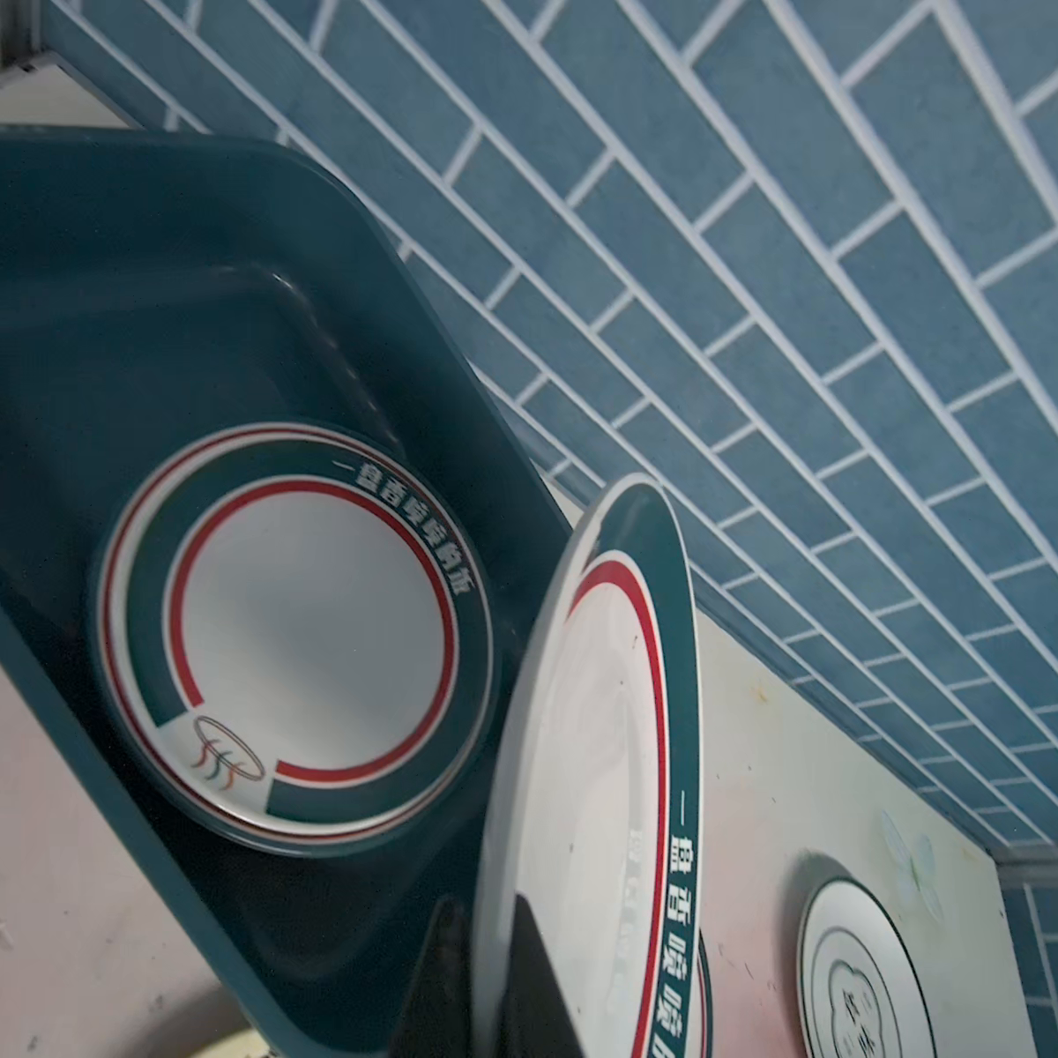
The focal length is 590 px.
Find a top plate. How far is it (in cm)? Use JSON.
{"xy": [292, 600], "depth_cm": 29.3}
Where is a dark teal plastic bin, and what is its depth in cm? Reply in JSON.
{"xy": [51, 299], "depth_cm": 28.1}
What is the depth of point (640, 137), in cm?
31.1
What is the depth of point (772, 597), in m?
0.534
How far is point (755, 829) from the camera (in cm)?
46.6
